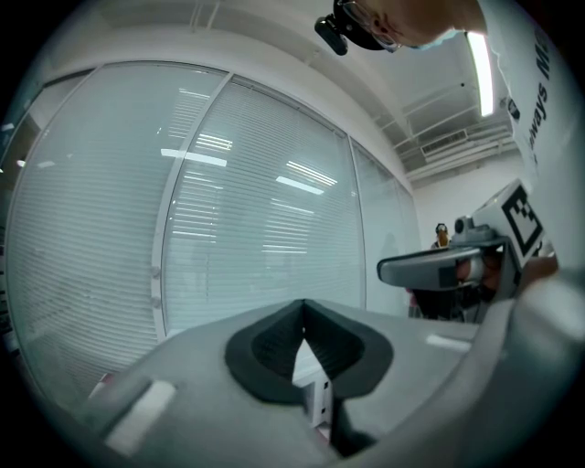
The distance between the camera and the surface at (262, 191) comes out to sixty-nine centimetres.
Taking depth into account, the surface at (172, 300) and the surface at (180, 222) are thirty-one centimetres apart.
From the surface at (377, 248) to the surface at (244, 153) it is one hundred thirty-two centimetres.
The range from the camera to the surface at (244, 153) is sixty-six centimetres.
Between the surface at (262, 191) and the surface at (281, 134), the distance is forty-seven centimetres.
